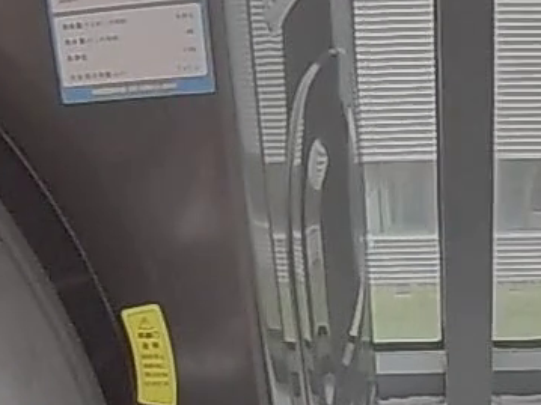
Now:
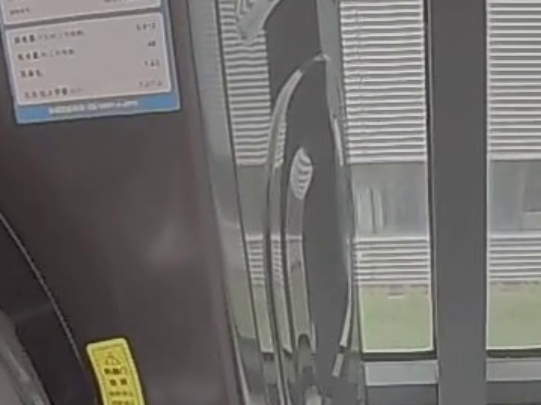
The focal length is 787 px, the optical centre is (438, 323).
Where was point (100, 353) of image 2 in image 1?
[134, 317]
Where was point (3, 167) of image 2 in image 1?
[49, 144]
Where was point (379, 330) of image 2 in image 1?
[388, 324]
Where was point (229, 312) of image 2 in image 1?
[256, 295]
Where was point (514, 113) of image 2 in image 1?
[523, 113]
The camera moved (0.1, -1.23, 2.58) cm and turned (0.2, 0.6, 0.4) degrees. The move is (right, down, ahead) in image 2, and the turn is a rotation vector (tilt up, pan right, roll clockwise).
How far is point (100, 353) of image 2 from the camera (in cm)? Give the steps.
Match in image 1: (134, 317)
Lens distortion: too large to triangulate
Depth ≈ 31.8 cm
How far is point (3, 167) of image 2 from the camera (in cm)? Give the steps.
Match in image 1: (49, 144)
Lens distortion: too large to triangulate
Depth ≈ 28.1 cm
